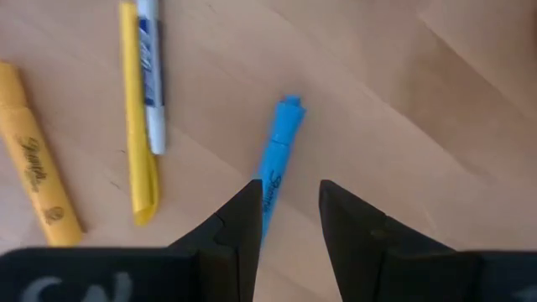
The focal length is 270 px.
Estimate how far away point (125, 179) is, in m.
0.18
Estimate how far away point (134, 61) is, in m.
0.16
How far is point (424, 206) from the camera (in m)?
0.19
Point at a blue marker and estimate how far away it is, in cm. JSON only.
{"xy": [278, 159], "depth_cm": 16.2}
